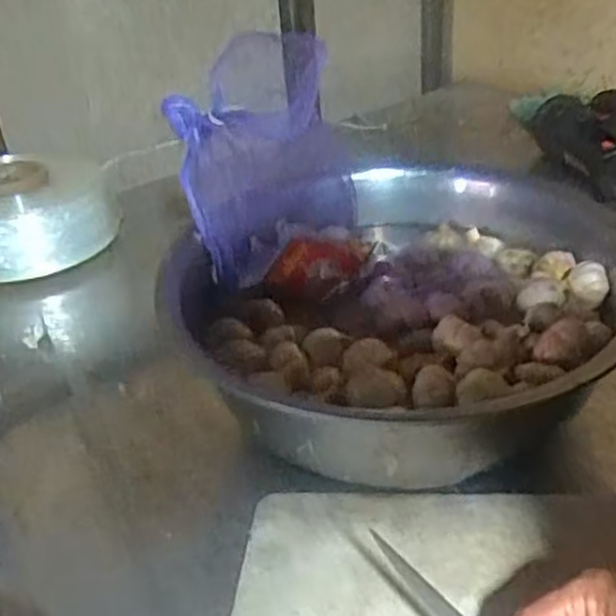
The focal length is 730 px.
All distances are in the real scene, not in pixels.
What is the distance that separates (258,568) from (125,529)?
15.1 cm

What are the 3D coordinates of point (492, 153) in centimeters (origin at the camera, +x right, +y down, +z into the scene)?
(35.8, -29.8, 139.9)

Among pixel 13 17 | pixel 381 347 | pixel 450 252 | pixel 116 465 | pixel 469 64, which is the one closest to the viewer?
pixel 381 347

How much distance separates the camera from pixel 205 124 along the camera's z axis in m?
0.736

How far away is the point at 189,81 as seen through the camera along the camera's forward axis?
142.8 centimetres

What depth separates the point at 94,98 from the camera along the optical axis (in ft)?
4.296

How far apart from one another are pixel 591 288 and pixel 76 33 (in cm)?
91.0

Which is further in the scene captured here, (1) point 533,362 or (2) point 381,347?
(2) point 381,347

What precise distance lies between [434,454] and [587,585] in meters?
0.149

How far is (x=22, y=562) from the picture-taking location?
0.637 meters

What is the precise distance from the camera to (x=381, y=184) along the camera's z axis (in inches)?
33.54

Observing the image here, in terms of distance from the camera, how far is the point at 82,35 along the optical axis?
120.1 cm

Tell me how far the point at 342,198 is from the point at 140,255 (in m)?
0.351

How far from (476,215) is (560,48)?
2.695 feet

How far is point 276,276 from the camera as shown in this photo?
728 millimetres

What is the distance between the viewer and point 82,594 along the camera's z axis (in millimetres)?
593

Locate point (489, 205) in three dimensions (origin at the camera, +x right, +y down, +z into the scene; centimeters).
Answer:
(20.7, -11.7, 82.1)

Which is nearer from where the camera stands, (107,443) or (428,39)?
(107,443)

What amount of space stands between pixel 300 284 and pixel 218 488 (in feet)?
0.689

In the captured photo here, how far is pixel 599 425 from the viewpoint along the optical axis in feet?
2.253

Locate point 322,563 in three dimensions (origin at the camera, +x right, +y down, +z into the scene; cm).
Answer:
(1.2, 20.0, 57.0)

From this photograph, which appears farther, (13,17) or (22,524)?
(13,17)

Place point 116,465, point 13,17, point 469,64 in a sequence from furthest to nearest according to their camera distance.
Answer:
point 469,64
point 13,17
point 116,465
